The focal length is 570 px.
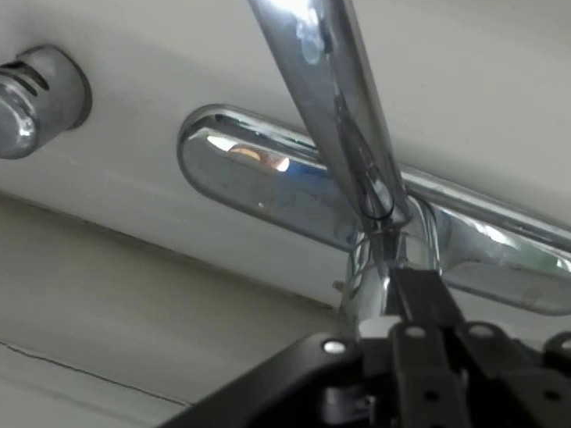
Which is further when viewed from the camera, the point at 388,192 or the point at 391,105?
the point at 391,105

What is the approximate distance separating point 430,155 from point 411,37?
0.064 meters

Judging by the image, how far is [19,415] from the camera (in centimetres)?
29.5

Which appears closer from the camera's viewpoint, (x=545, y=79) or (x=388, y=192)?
(x=388, y=192)

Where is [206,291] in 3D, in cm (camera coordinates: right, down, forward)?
(-4.9, 4.9, 36.1)

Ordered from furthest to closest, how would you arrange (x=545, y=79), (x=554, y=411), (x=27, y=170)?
(x=27, y=170) > (x=545, y=79) > (x=554, y=411)

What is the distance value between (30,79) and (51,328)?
0.136 m

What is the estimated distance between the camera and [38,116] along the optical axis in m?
0.285

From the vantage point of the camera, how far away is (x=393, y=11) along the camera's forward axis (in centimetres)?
28.4

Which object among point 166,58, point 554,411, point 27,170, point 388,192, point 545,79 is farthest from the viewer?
point 27,170

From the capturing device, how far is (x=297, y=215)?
329 millimetres

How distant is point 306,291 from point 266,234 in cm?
4.8

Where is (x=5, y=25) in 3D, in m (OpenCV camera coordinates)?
(-0.148, -0.100, 0.317)

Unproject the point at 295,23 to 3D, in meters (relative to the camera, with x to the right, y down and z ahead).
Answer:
(0.003, -0.054, 0.164)

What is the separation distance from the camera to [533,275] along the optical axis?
0.319 meters

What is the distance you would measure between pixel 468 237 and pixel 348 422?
0.710 feet

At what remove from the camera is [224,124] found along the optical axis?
31.7cm

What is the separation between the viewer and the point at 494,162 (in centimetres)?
31.1

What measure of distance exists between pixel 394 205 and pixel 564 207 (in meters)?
0.125

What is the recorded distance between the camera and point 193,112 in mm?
321

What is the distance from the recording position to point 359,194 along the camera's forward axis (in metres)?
0.237

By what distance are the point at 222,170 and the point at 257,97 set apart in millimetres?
45

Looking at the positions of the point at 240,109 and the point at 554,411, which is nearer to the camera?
the point at 554,411
